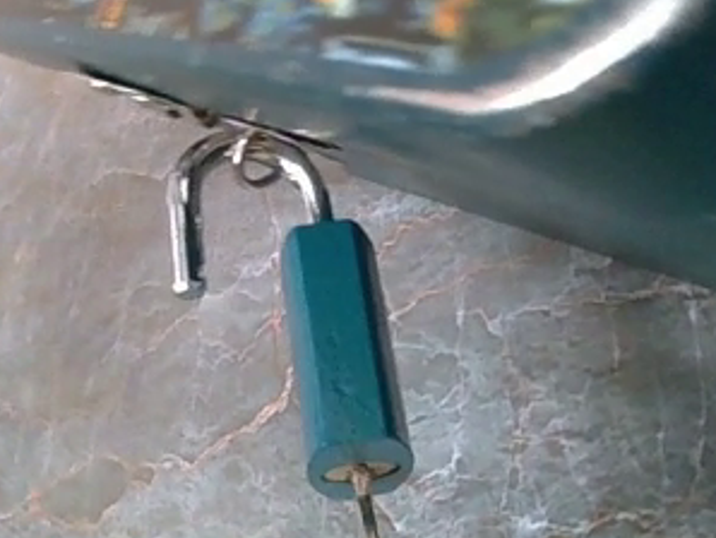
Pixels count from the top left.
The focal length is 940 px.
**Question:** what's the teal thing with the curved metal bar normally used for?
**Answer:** It's a padlock, used to lock things like boxes, doors or lockers shut.

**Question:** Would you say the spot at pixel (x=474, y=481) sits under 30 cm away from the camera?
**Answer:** Yes.

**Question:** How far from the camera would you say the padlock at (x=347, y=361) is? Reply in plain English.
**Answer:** It's roughly 9.3 cm from the lens.

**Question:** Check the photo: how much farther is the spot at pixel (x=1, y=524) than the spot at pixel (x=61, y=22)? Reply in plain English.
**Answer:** Roughly 18.2 cm.

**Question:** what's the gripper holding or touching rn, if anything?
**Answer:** Nothing visible, no gripper in view

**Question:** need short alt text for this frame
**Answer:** Open teal padlock hanging from a metal loop

